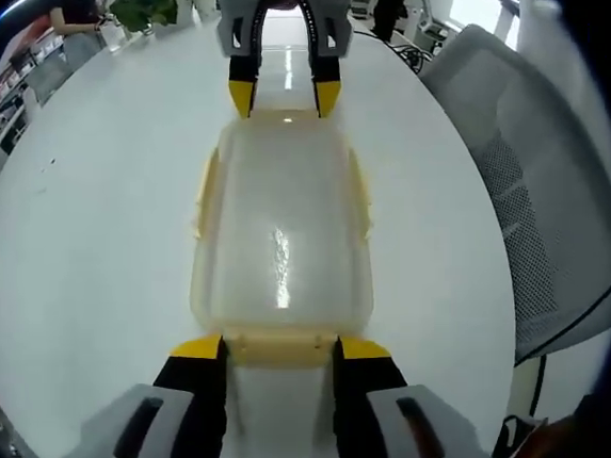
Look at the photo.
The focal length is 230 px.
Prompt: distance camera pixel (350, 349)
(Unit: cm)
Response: 9.3

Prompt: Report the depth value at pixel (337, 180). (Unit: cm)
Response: 16.0

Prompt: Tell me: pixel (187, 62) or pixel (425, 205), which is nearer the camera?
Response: pixel (425, 205)

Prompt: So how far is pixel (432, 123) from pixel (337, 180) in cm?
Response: 16.9

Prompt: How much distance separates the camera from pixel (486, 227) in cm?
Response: 16.3

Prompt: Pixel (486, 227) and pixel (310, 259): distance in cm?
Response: 17.3

